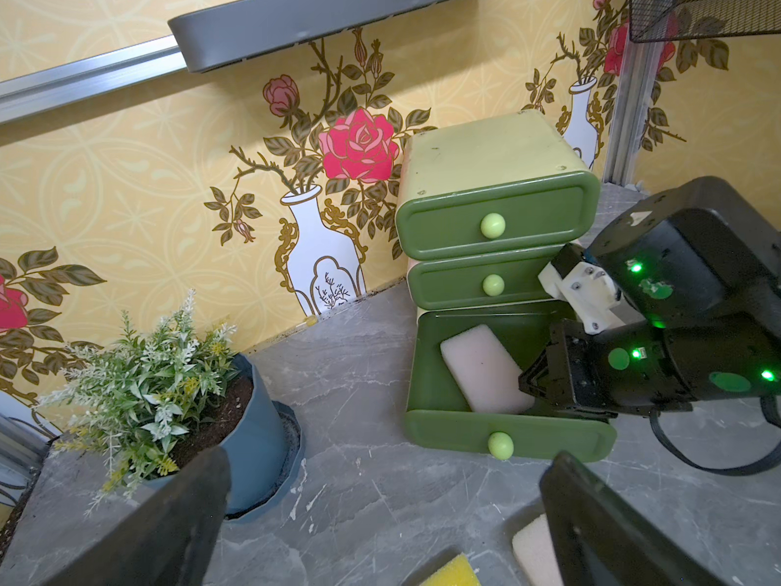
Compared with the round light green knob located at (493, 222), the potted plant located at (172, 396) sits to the left in the photo.
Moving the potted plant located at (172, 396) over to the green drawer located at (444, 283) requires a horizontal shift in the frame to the right.
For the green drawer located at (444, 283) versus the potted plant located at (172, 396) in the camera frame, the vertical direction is up.
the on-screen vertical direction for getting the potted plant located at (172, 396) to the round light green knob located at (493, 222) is up
